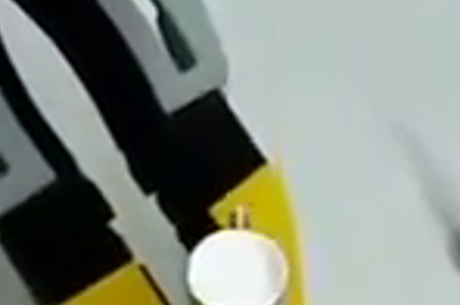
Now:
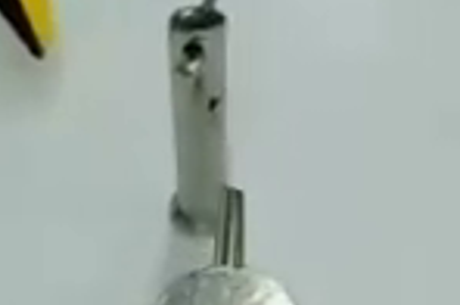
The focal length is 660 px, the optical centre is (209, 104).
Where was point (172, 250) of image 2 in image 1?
out of view
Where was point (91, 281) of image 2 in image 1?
out of view
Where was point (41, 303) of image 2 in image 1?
out of view
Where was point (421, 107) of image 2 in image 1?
out of view
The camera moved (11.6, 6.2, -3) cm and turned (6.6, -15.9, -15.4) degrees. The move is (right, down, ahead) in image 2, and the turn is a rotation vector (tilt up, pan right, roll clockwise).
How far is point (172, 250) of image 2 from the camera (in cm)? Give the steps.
Same point in image 1: out of view, so can't triangulate
Estimated depth ≈ 17.5 cm
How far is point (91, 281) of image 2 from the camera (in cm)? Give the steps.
Same point in image 1: out of view, so can't triangulate
Estimated depth ≈ 16.7 cm
